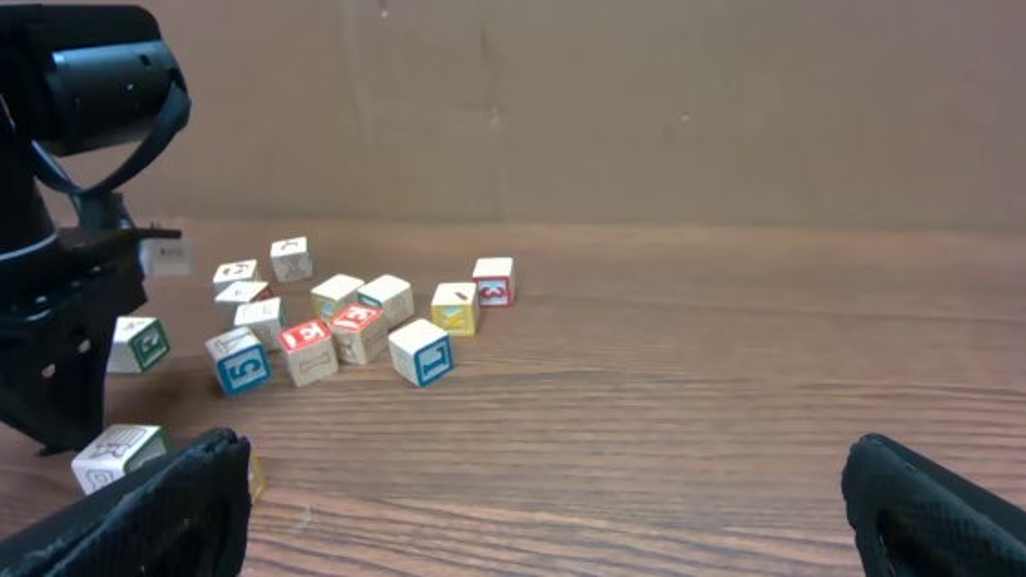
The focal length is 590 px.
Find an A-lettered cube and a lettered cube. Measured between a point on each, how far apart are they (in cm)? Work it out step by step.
A-lettered cube: at (305, 340), depth ≈ 40.4 cm
Lettered cube: at (236, 351), depth ≈ 40.0 cm
Offset in the image plane ≈ 4.6 cm
Depth offset = 40.4 − 40.0 = 0.4 cm
Distance = √(offset in the image plane² + depth offset²) = √(4.6² + 0.4²) = 4.6 cm
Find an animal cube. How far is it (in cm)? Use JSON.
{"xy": [126, 442], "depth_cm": 32.3}
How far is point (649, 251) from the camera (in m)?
0.569
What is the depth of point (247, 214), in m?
0.709
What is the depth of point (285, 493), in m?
0.324
